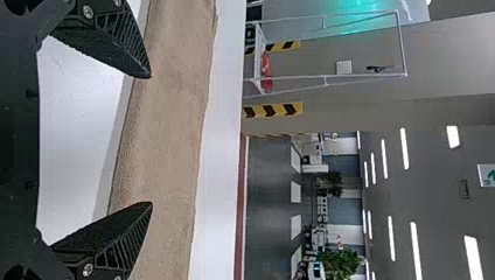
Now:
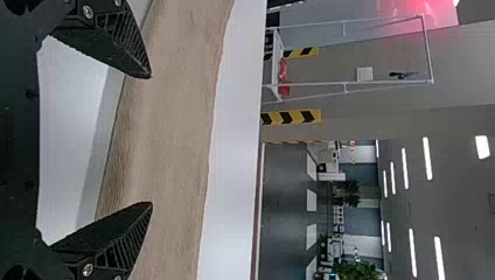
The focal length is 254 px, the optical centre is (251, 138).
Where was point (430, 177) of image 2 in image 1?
[407, 167]
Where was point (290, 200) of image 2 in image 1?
[274, 192]
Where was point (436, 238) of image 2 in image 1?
[411, 223]
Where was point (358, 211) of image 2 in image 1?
[342, 201]
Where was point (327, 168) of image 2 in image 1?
[311, 160]
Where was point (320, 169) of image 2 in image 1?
[304, 162]
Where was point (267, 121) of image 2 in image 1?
[251, 114]
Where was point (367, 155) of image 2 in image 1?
[349, 147]
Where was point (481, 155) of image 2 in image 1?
[452, 145]
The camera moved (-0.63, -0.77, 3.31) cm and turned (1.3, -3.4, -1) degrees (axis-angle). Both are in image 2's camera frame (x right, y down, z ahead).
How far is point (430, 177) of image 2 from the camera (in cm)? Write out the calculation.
In image 1: (407, 167)
Lens distortion: small
Without the rotation = (407, 167) rotated by (-1.3, 3.4, 1) degrees = (428, 177)
Disparity in x = 428 - 430 = -2 px, too small to triangulate
Depth by eye ≈ 536.2 cm
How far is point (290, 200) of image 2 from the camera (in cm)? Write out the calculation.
In image 1: (274, 192)
Lens distortion: small
Without the rotation = (274, 192) rotated by (-1.3, 3.4, 1) degrees = (288, 199)
Disparity in x = 288 - 290 = -2 px, too small to triangulate
Depth by eye ≈ 477.7 cm
